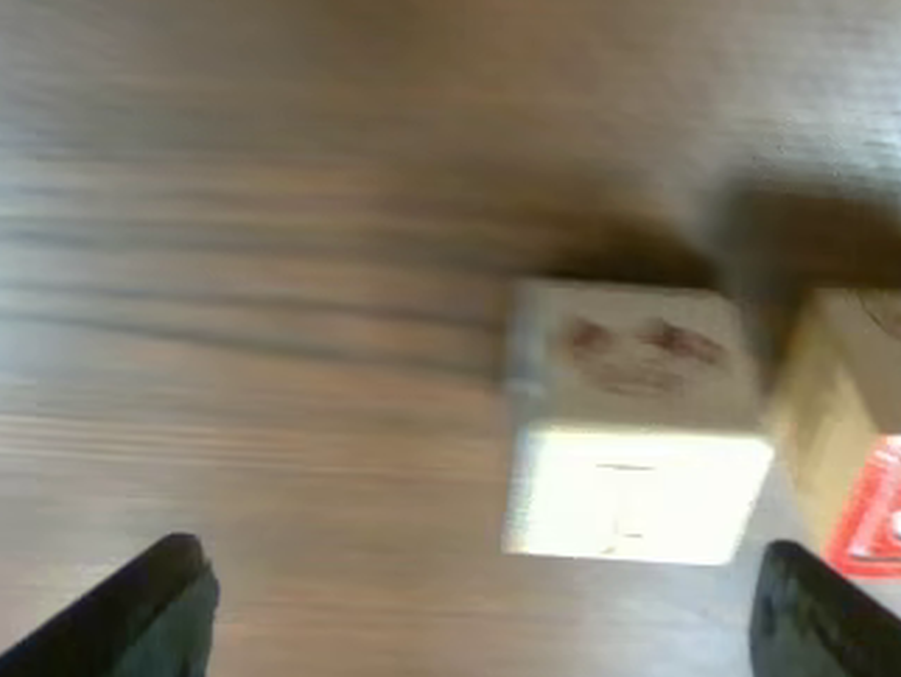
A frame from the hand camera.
- Where does the wooden block at pixel x=642, y=446 sit, left or right, with respect to the gripper?
- I'm going with right.
- What's the remaining forward stroke to the wooden block at pixel x=642, y=446?
- Estimated 2.5 centimetres.
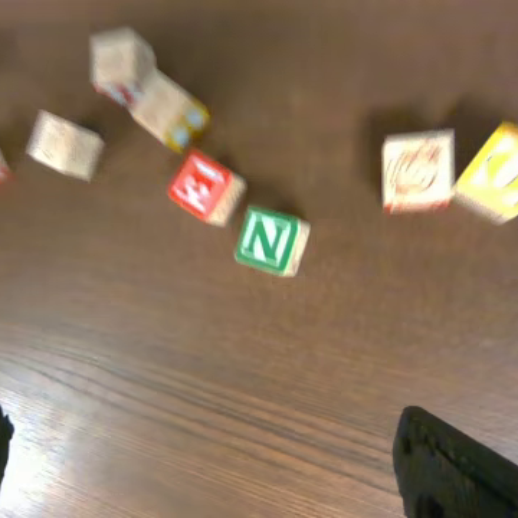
- Where does the yellow-faced cube at pixel x=517, y=160 sit, left or right, with respect to the gripper?
- I'm going with right.
- What's the remaining forward stroke to the yellow-faced cube at pixel x=517, y=160?
- Estimated 13.2 centimetres.
